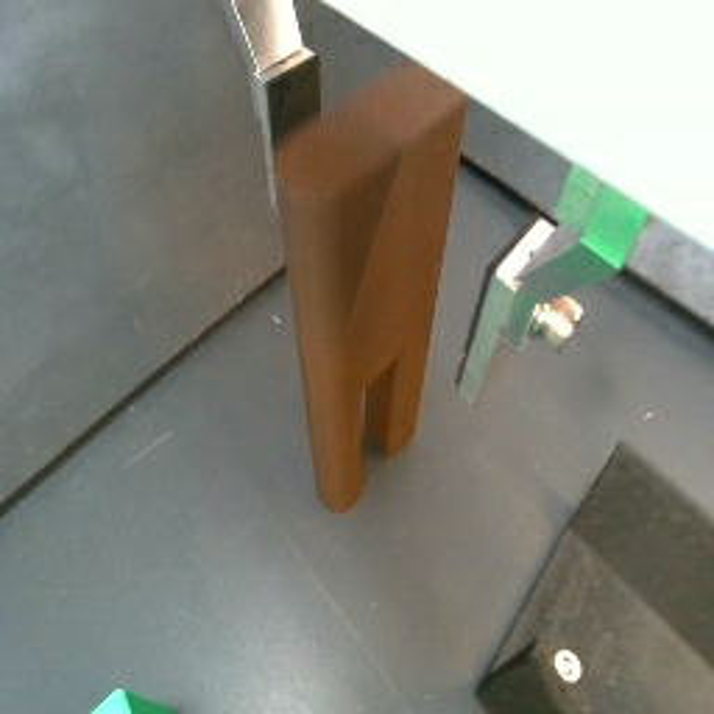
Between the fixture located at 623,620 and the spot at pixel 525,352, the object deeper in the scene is the spot at pixel 525,352.
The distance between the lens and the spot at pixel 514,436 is 25 centimetres.
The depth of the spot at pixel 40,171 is 23 centimetres.
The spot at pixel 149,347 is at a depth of 26 centimetres.
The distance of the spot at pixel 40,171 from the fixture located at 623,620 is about 33 centimetres.
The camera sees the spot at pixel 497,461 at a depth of 24 centimetres.
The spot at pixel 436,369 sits 27 centimetres from the camera.
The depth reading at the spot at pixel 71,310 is 24 centimetres.
